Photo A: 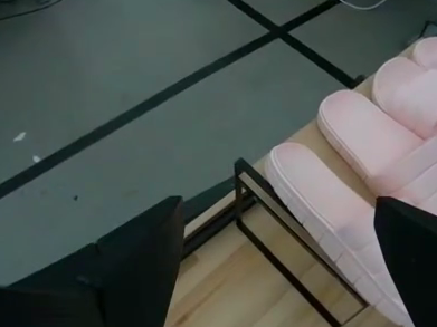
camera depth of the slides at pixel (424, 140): 41 cm
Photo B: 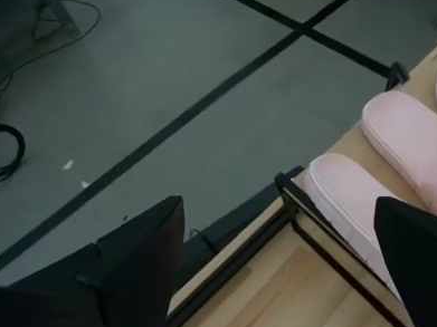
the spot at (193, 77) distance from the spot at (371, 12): 111 cm
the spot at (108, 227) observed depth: 162 cm
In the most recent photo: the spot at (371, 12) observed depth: 203 cm
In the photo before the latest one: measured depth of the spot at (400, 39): 202 cm
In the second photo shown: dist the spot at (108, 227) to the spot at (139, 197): 18 cm
